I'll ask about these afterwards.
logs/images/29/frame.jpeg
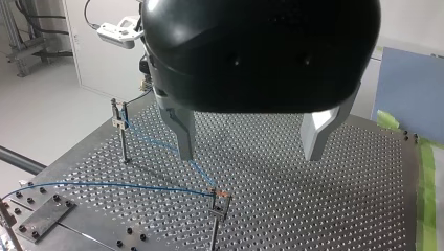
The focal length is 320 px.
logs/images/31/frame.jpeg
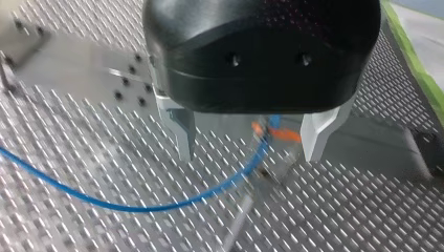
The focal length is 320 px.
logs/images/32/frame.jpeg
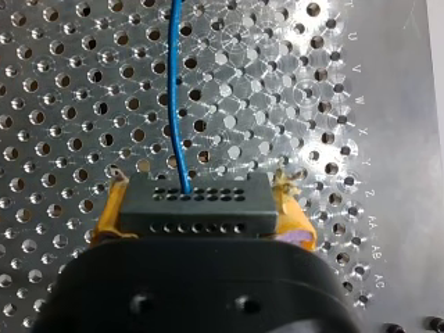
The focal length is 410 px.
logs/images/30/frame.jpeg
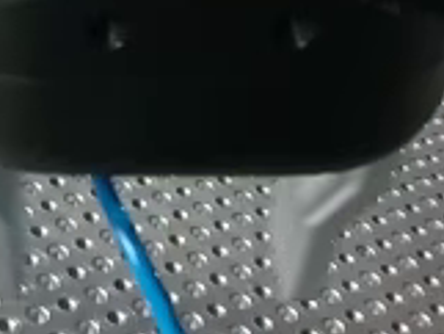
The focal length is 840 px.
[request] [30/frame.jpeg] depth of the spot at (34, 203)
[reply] About 0.37 m
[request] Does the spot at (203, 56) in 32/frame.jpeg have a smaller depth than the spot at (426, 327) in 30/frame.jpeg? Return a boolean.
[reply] True
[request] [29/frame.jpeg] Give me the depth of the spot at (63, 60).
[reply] About 2.45 m
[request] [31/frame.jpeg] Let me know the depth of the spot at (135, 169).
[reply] About 0.35 m
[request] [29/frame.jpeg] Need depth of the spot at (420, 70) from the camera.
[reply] About 1.23 m
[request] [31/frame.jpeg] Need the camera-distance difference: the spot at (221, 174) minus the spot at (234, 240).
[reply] About 0.09 m
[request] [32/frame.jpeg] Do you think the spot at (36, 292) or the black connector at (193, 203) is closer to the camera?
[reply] The black connector at (193, 203)
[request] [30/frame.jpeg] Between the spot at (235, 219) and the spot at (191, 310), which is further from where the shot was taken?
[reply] The spot at (235, 219)
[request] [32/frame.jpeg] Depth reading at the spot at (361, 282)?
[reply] About 0.28 m
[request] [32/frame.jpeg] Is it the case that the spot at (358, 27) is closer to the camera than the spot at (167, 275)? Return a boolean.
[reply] False
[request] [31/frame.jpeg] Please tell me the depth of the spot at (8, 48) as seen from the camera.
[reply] About 0.42 m
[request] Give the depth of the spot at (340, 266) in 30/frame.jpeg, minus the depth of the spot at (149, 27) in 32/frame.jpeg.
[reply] 0.14 m
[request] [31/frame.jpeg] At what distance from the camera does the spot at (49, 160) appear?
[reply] About 0.33 m
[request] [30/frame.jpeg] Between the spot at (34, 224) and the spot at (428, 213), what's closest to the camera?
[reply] The spot at (34, 224)
